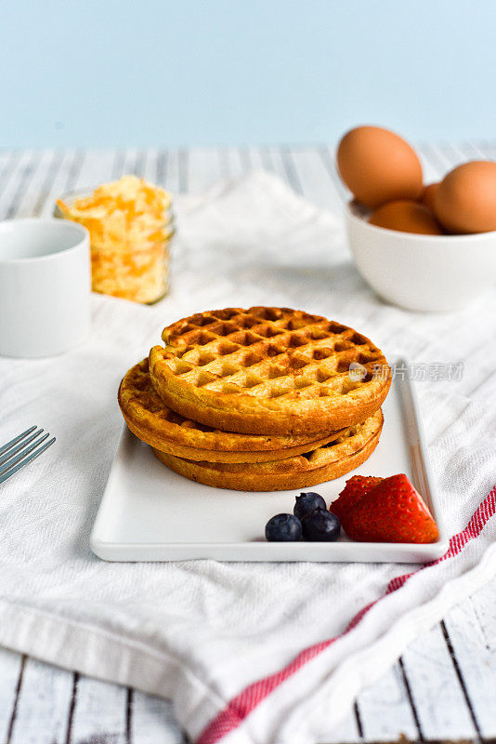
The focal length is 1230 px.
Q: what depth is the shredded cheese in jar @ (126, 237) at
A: 717 millimeters.
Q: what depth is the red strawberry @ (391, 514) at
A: 485 millimeters.
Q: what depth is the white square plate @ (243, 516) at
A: 514 millimeters.
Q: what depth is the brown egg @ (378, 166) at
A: 712 millimeters.
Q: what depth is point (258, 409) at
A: 512 millimeters.
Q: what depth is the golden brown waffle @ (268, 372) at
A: 555 millimeters.
